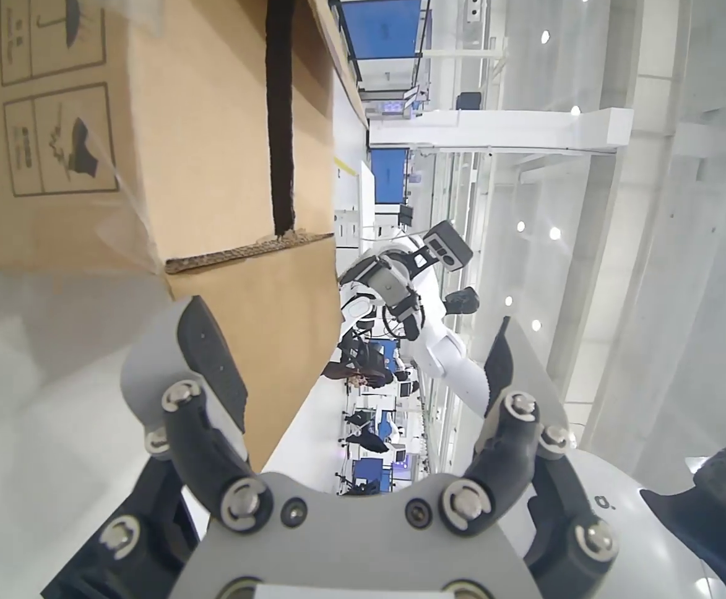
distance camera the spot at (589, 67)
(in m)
4.22
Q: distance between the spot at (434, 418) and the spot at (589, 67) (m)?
6.50
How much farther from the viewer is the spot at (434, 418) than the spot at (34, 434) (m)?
5.78
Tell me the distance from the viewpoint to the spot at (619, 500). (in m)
0.37
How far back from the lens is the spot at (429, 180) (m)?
6.88
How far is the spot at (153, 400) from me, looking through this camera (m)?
0.08
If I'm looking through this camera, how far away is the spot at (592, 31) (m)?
4.04
